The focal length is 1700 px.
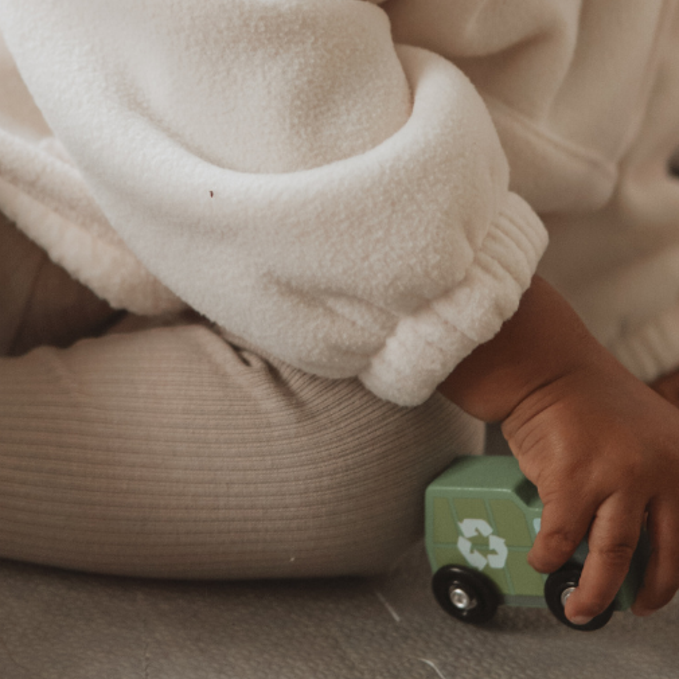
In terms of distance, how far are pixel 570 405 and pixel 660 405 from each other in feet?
0.12

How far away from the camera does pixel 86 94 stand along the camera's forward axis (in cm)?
58

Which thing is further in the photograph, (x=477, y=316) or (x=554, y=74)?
(x=554, y=74)

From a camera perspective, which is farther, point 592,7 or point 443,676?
point 592,7

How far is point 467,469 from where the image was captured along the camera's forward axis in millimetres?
599

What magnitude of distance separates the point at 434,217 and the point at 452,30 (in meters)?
0.12

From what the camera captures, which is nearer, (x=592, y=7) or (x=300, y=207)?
(x=300, y=207)

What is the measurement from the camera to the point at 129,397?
602 millimetres

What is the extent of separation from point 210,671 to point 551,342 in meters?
0.16

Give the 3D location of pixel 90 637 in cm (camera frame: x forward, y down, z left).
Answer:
(56, 10, 8)

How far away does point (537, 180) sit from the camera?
2.27 ft

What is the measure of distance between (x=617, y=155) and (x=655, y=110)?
0.05 metres

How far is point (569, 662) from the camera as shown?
583 mm

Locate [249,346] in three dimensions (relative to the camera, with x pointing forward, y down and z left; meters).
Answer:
(0.61, 0.00, 0.03)

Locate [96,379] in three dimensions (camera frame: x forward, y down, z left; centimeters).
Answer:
(61, 1, 9)

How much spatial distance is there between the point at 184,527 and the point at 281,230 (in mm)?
114

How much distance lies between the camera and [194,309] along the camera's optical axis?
0.65 meters

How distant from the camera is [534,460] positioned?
57 centimetres

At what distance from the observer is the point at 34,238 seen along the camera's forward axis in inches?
25.1

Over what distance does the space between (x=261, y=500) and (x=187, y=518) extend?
0.03 m

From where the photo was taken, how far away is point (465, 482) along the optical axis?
0.59 meters
